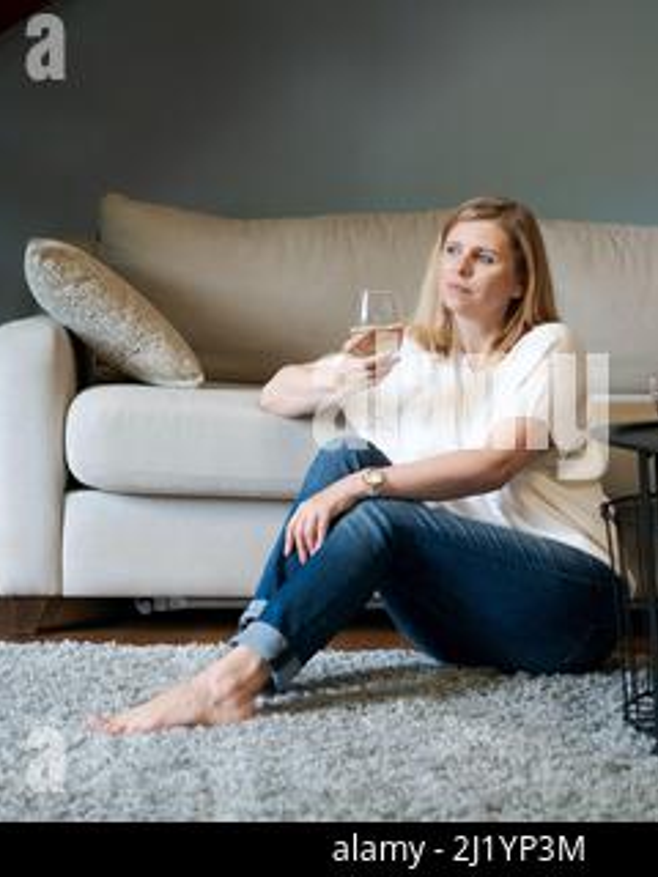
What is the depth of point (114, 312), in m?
3.35
